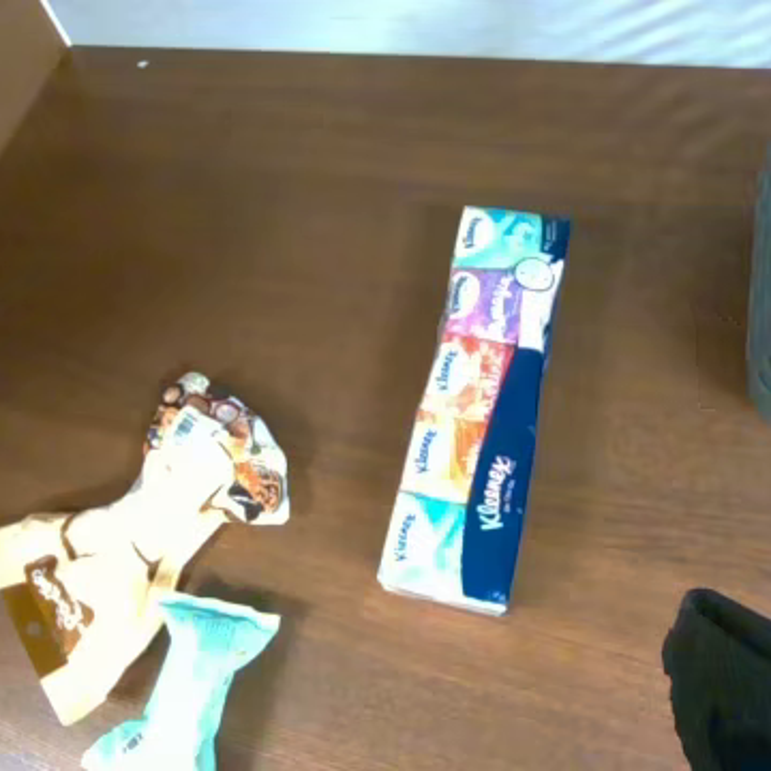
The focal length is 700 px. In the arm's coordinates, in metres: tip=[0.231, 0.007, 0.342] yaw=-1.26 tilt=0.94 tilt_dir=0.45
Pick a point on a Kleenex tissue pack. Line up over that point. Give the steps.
Kleenex tissue pack: at (450, 553)
Going straight down, the gripper lands at: (445, 718)
Error right in the image ≈ 0.011 m
Error up in the image ≈ 0.083 m
Image right, in the arm's axes = (cos(yaw), sin(yaw)) = (cos(-1.26), sin(-1.26)) = (0.306, -0.952)
Image up, in the arm's axes = (-sin(yaw), cos(yaw)) = (0.952, 0.306)
Move = error right × image right + error up × image up = 0.011 × (0.306, -0.952) + 0.083 × (0.952, 0.306) = (0.082, 0.015) m
Goal = tip + move = (0.231, 0.007) + (0.082, 0.015) = (0.313, 0.022) m
Distance to move = √(0.082² + 0.015²) = 0.083 m
Lined up before the move (within 0.02 m)? 0.083 ≥ 0.02, so no
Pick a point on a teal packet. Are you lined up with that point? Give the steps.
Teal packet: at (223, 632)
Going straight down, the gripper lands at: (445, 718)
Error right in the image ≈ -0.132 m
Error up in the image ≈ 0.048 m
Image right, in the arm's axes = (cos(yaw), sin(yaw)) = (cos(-1.26), sin(-1.26)) = (0.306, -0.952)
Image up, in the arm's axes = (-sin(yaw), cos(yaw)) = (0.952, 0.306)
Move = error right × image right + error up × image up = -0.132 × (0.306, -0.952) + 0.048 × (0.952, 0.306) = (0.005, 0.140) m
Goal = tip + move = (0.231, 0.007) + (0.005, 0.140) = (0.236, 0.147) m
Distance to move = √(0.005² + 0.140²) = 0.140 m
Lined up (within 0.02 m)? 0.140 ≥ 0.02, so no
